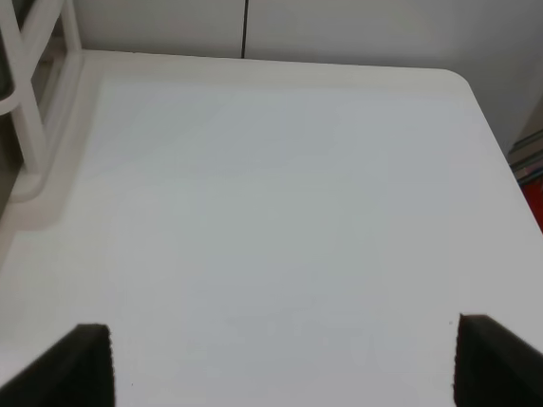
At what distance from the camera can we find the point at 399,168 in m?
0.551

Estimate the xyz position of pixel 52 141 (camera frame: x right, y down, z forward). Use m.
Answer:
(-0.197, -0.055, 0.516)

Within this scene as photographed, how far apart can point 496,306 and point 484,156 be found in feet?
0.594

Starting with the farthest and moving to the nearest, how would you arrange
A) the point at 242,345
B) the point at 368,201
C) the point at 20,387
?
the point at 368,201 → the point at 242,345 → the point at 20,387

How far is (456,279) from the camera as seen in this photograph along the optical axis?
1.528ft

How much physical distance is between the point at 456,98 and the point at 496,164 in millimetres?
109

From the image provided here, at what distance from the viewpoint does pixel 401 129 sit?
0.593 meters

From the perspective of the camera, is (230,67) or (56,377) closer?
(56,377)

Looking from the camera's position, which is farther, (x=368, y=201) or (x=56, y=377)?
(x=368, y=201)

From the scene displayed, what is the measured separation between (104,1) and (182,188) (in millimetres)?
258

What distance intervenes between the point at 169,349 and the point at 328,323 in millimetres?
117

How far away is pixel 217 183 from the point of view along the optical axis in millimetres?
515

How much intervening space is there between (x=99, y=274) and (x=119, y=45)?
331 millimetres

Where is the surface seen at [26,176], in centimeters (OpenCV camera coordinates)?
(-20.5, -2.2, 48.0)

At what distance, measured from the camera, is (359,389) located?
0.392 metres

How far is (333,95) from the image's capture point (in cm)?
62.4

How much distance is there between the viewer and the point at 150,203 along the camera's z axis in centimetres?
49.2

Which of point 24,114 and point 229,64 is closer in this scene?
point 24,114

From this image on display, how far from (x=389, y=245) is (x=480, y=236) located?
8.4 cm

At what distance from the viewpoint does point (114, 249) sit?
455mm

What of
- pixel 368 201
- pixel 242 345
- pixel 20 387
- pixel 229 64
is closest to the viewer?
pixel 20 387

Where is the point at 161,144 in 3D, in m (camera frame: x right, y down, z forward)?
(-0.105, -0.056, 0.545)

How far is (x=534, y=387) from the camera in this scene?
10.2cm
